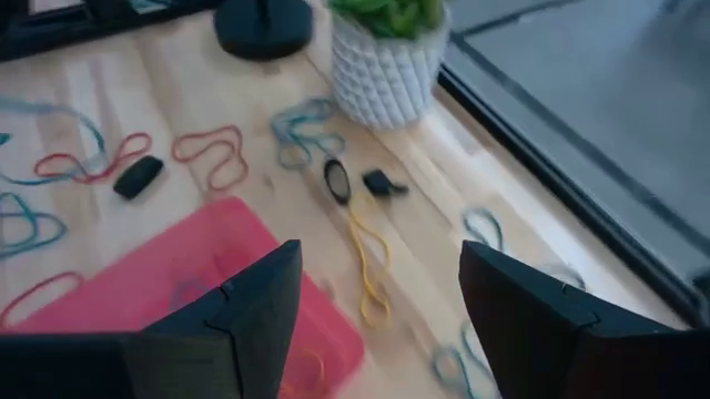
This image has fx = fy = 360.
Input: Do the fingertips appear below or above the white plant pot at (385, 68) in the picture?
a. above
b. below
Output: b
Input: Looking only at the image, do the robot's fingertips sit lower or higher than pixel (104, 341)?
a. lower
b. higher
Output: b
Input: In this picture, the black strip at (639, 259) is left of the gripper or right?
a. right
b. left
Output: a
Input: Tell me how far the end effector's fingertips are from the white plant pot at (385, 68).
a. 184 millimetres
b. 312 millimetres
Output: b
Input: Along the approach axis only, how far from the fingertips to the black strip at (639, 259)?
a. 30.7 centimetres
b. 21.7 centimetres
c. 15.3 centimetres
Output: b
